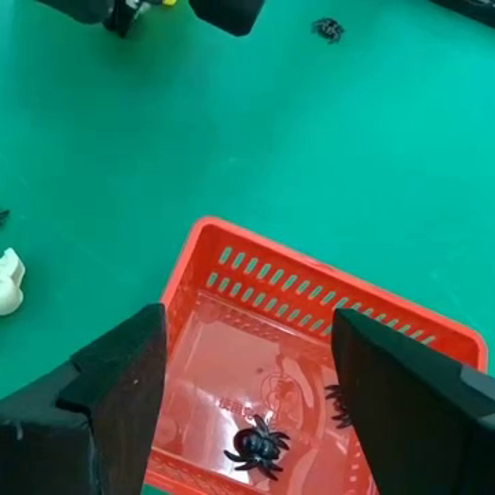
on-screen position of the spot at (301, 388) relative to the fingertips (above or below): below
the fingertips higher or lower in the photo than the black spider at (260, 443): higher
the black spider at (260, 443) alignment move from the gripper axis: right: 1.3 centimetres, down: 11.3 centimetres
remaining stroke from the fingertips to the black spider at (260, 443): 7.8 centimetres
